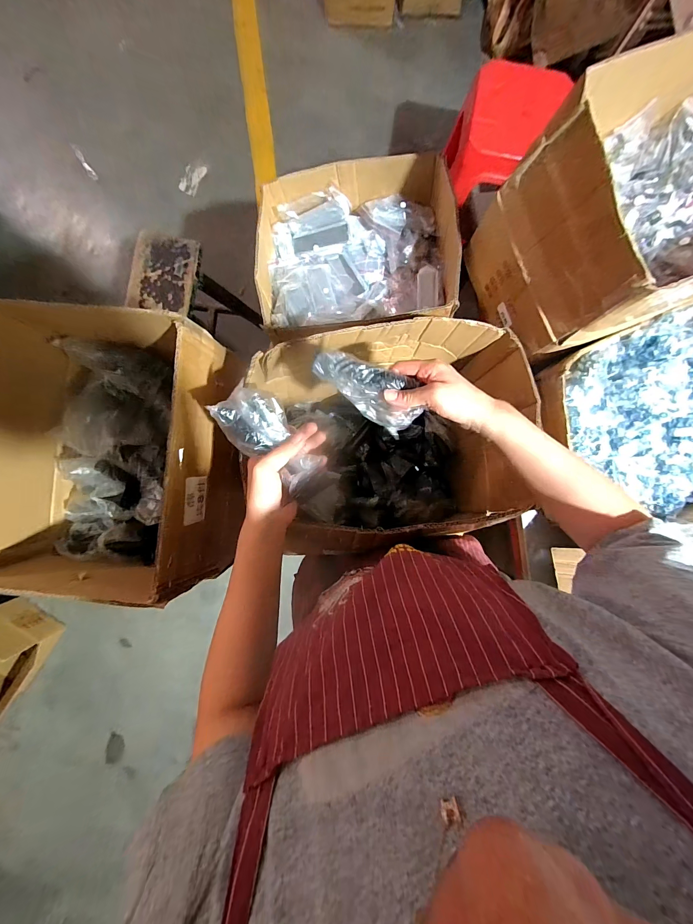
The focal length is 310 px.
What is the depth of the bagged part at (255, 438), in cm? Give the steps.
Opposite edges: (231, 393), (307, 482)
Real size ≈ 14.6 cm
Size in pixels = √((307 − 231)² + (482 − 393)²) = 117 px
Distance = focal length × real size / size in pixels = 310 × 14.6 / 117 = 38.7 cm
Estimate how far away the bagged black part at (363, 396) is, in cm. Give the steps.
Opposite edges: (318, 354), (417, 418)
Real size ≈ 15.6 cm
Size in pixels = √((417 − 318)² + (418 − 354)²) = 118 px
Distance = focal length × real size / size in pixels = 310 × 15.6 / 118 = 41.0 cm
